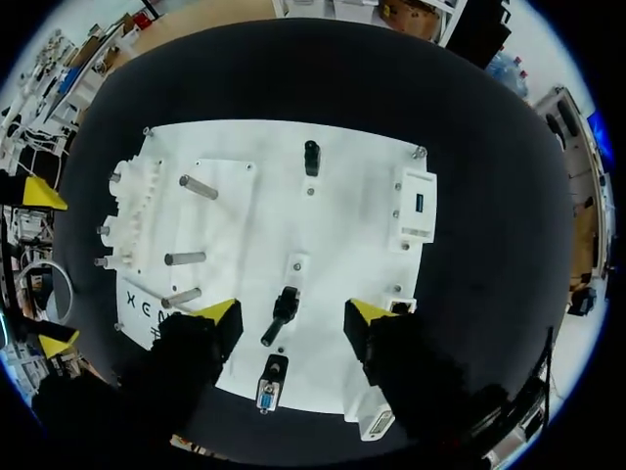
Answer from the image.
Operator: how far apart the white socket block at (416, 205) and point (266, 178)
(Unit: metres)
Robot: roughly 0.108 metres
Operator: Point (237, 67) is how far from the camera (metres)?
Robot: roughly 0.173 metres
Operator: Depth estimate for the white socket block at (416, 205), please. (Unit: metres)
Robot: roughly 0.119 metres
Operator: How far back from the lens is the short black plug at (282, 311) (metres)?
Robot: roughly 0.117 metres
